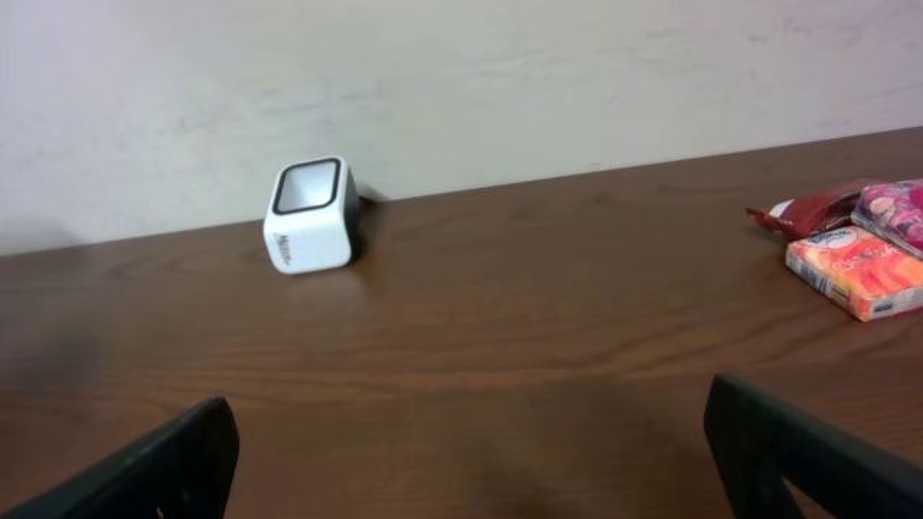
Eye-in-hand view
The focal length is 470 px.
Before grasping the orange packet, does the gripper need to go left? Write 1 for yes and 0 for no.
0
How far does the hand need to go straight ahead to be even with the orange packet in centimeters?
21.6
